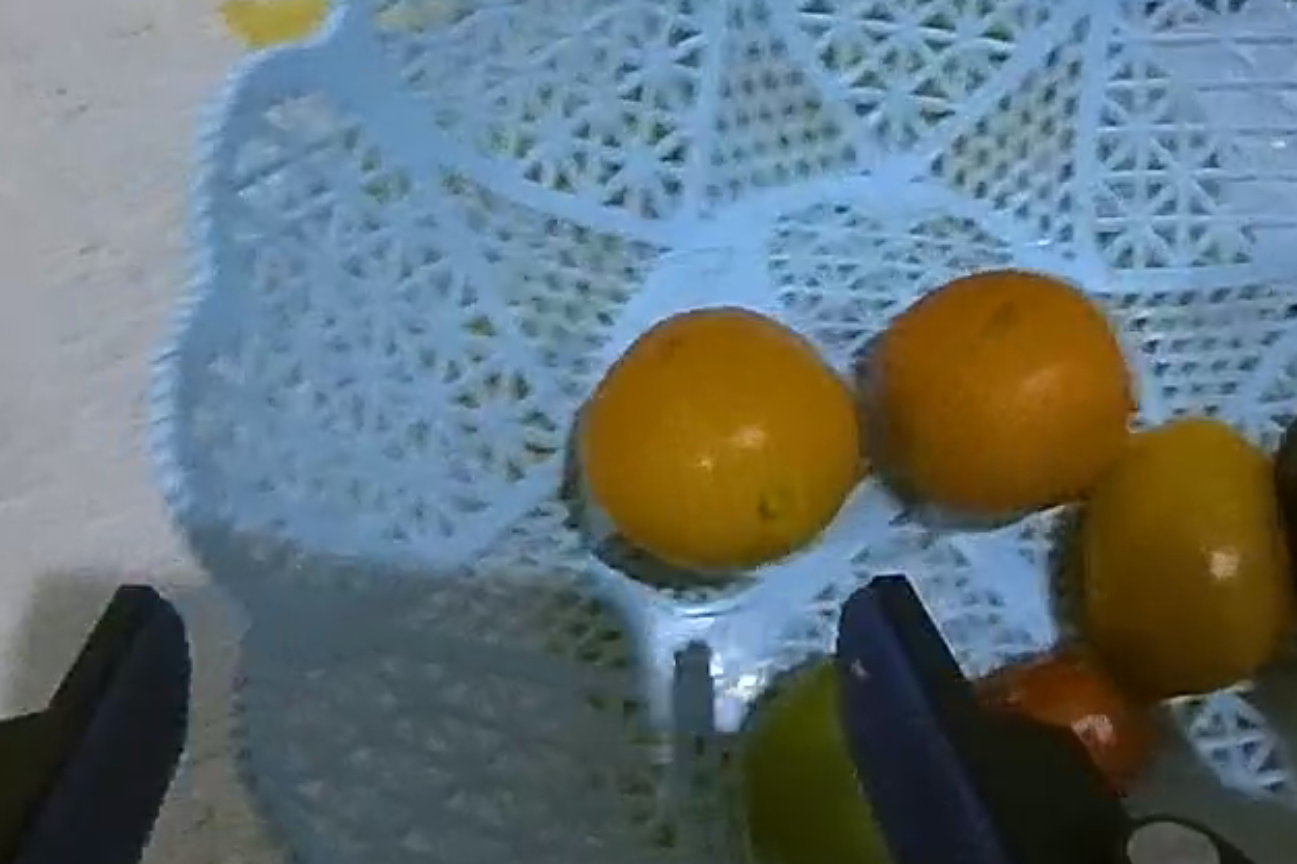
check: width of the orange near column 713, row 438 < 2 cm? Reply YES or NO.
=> NO.
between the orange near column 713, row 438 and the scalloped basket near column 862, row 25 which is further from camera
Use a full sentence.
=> Of the pair the orange near column 713, row 438 and the scalloped basket near column 862, row 25, the one farther out is the scalloped basket.
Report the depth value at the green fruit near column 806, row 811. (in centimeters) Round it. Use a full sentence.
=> The green fruit near column 806, row 811 sits 15 cm from the camera.
